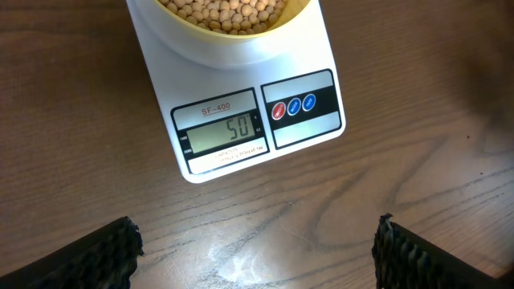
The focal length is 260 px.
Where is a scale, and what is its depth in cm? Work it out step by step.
Position in the image: (249, 112)
Edge pixels: (156, 93), (328, 39)
Apparent size = sqrt((328 - 156)^2 + (93 - 39)^2) = 180 px
True size: about 15.0 cm
Depth = focal length * true size / apparent size = 260 * 15.0 / 180 = 21.7 cm
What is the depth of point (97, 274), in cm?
7.8
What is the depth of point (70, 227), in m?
0.196
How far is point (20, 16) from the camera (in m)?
0.186
